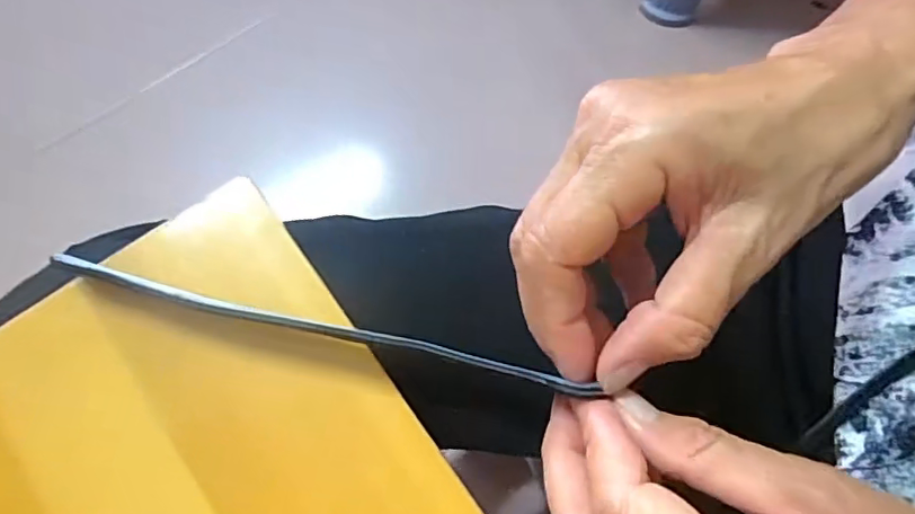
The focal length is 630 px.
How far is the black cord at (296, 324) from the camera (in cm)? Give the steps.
Edges: (52, 261), (606, 397)
Real span: about 19.0 cm
Apparent span = sqrt((606 - 52)^2 + (397 - 261)^2) = 570 px
Distance from the camera = focal length * real span / apparent span = 630 * 19.0 / 570 = 21.0 cm
